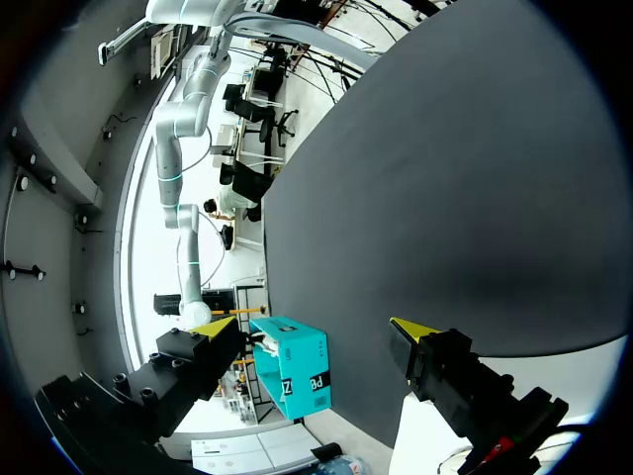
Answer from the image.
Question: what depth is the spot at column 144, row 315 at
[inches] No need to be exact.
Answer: 95 in.

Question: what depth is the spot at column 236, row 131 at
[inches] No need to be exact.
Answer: 136 in.

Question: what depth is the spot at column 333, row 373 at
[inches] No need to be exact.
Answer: 21 in.

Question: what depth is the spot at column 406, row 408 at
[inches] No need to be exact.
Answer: 7 in.

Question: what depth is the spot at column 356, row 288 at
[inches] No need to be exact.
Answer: 19 in.

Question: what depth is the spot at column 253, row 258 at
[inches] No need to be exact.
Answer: 132 in.

